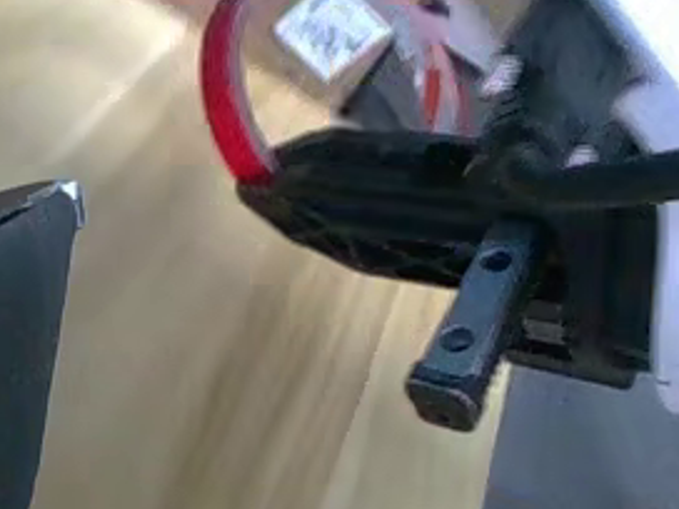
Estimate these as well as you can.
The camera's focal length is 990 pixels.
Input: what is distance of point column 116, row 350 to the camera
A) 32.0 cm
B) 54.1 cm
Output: A) 32.0 cm
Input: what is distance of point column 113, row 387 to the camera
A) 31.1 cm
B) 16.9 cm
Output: A) 31.1 cm
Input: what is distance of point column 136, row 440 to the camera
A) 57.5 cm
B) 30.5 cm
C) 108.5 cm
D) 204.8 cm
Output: B) 30.5 cm
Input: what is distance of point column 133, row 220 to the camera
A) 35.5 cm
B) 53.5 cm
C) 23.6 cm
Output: A) 35.5 cm
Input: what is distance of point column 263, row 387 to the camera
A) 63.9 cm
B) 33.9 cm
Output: B) 33.9 cm
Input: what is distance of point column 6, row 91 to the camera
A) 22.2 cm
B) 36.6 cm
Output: B) 36.6 cm
